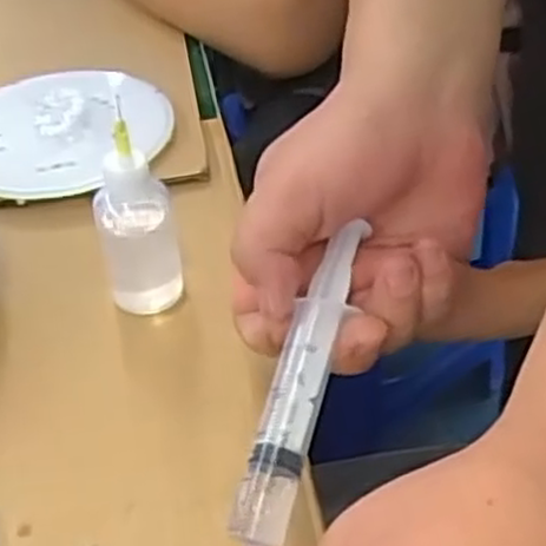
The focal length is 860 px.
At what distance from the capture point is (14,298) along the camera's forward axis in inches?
17.91

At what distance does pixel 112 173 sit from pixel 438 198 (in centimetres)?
14.3

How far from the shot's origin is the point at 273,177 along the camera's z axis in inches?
13.64

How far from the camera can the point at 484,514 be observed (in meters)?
0.246

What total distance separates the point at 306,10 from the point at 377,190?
282 mm

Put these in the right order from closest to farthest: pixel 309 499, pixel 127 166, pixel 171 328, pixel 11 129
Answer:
pixel 309 499, pixel 127 166, pixel 171 328, pixel 11 129

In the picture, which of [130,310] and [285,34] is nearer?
[130,310]

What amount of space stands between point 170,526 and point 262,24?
35.4 centimetres

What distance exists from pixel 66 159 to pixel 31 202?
35 mm

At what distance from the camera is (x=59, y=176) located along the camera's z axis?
50.4cm

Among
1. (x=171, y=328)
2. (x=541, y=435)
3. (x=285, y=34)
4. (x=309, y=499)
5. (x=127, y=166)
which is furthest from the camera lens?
(x=285, y=34)

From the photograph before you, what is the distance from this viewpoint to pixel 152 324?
43.7 centimetres

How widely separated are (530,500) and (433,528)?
0.102ft

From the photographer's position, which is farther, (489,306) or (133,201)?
(489,306)

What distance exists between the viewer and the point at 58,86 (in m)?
0.555

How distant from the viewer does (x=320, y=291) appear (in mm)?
350

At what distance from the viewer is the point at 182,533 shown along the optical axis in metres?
0.360

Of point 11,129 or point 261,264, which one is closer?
point 261,264

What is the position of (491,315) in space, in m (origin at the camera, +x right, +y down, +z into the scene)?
(0.112, 0.022, 0.437)

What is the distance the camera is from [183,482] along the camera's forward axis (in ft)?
1.246

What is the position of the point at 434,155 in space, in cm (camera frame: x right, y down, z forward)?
(6.7, -4.9, 35.0)

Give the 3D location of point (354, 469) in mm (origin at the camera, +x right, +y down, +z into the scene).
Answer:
(48, 113, 510)

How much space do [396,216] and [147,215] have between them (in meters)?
0.118
